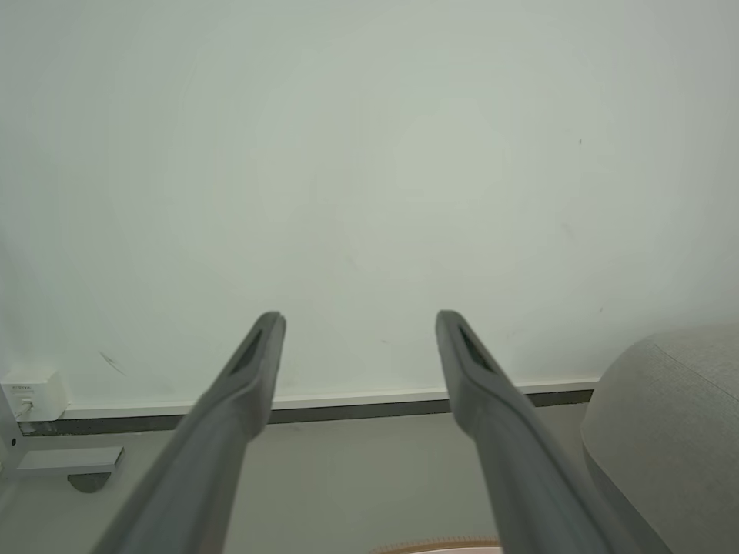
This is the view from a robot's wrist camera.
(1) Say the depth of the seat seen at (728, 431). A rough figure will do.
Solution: From the viewpoint of this photo, the seat seen at (728, 431) is 43 cm away.
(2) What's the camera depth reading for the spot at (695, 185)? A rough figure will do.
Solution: The camera's distance to the spot at (695, 185) comes out to 75 cm.
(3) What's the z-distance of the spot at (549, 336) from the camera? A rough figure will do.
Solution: The range from the camera to the spot at (549, 336) is 83 cm.
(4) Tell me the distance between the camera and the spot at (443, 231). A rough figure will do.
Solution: The camera is separated from the spot at (443, 231) by 70 cm.
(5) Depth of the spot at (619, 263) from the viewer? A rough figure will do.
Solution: In this image, the depth of the spot at (619, 263) is roughly 79 cm.
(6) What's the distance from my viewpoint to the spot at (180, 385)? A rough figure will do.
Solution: The spot at (180, 385) sits 73 cm from the camera.
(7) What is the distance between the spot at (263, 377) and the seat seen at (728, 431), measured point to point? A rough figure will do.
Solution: Taking depth into account, the spot at (263, 377) and the seat seen at (728, 431) are 59 cm apart.
